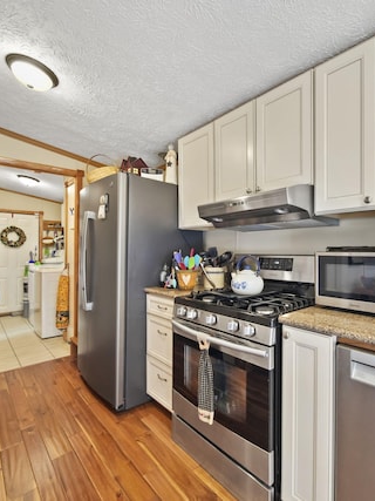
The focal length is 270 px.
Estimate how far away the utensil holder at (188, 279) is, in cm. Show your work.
Opposite edges: (176, 276), (198, 276)
Actual size ≈ 17.1 cm
Size in the image = 198 − 176 = 22 px
Depth = focal length × actual size ÷ size in the image = 270 × 17.1 ÷ 22 = 209.9 cm
